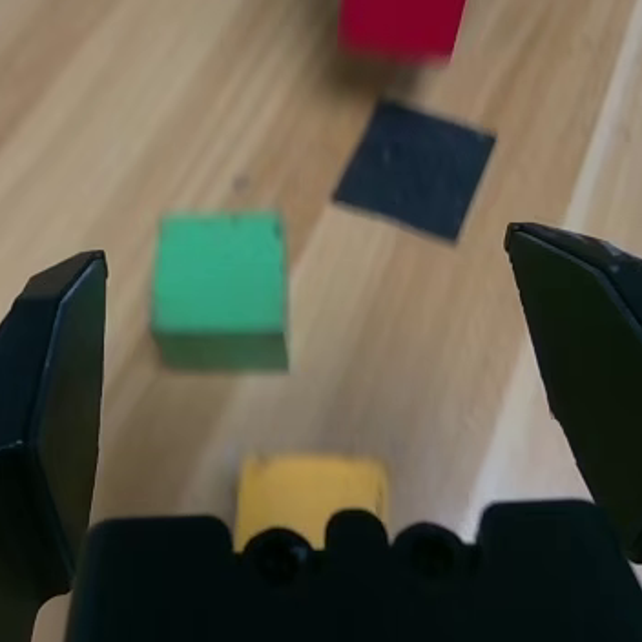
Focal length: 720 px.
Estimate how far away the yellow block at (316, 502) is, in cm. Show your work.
Real span ≈ 3.9 cm
Opposite edges: (238, 502), (387, 502)
Apparent span = 387 - 238 = 149 px
Distance = focal length × real span / apparent span = 720 × 3.9 / 149 = 18.8 cm
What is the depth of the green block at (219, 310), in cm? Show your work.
Real span ≈ 4.9 cm
Opposite edges: (219, 214), (219, 367)
Apparent span = 367 - 214 = 153 px
Distance = focal length × real span / apparent span = 720 × 4.9 / 153 = 23.1 cm
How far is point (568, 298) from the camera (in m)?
0.103
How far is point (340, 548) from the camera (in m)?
0.062
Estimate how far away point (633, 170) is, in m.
0.262
